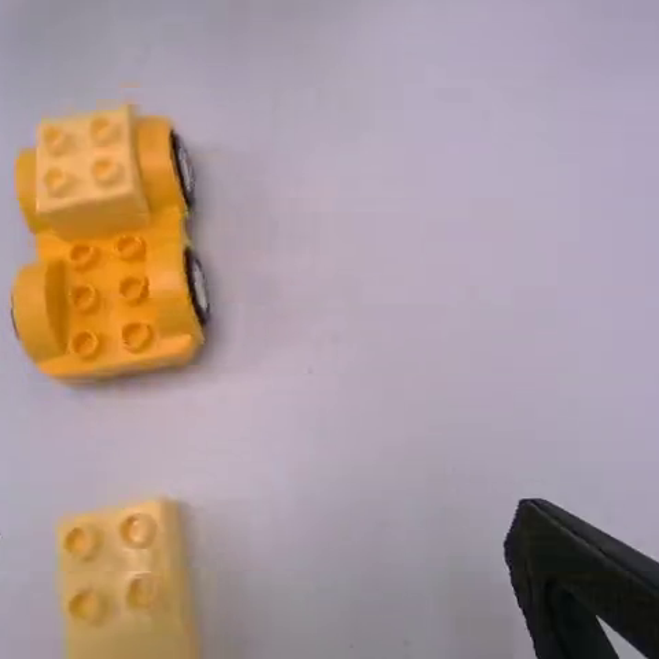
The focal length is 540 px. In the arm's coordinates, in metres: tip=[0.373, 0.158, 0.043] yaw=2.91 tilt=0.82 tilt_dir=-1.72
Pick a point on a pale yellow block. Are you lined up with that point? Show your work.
Pale yellow block: at (89, 184)
Spot straight below the gripper: (280, 537)
Error right in the picture ≈ -0.056 m
Error up in the picture ≈ 0.107 m
Picture right, in the arm's axes = (cos(yaw), sin(yaw)) = (cos(2.91), sin(2.91)) = (-0.973, 0.230)
Picture up, in the arm's axes = (-sin(yaw), cos(yaw)) = (-0.230, -0.973)
Move = error right · picture right + error up · picture up = -0.056 · (-0.973, 0.230) + 0.107 · (-0.230, -0.973) = (0.030, -0.117) m
Target = tip + move = (0.373, 0.158) + (0.030, -0.117) = (0.403, 0.041) m
Length of the move = √(0.030² + (-0.117)²) = 0.121 m
Lined up (within 0.02 m)? 0.121 ≥ 0.02, so no
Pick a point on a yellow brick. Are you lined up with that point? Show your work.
Yellow brick: at (126, 595)
Spot straight below the gripper: (280, 537)
Error right in the picture ≈ -0.042 m
Error up in the picture ≈ -0.015 m
Picture right, in the arm's axes = (cos(yaw), sin(yaw)) = (cos(2.91), sin(2.91)) = (-0.973, 0.230)
Picture up, in the arm's axes = (-sin(yaw), cos(yaw)) = (-0.230, -0.973)
Move = error right · picture right + error up · picture up = -0.042 · (-0.973, 0.230) + (-0.015) · (-0.230, -0.973) = (0.044, 0.005) m
Target = tip + move = (0.373, 0.158) + (0.044, 0.005) = (0.417, 0.163) m
Length of the move = √(0.044² + 0.005²) = 0.044 m
Lined up (within 0.02 m)? 0.044 ≥ 0.02, so no
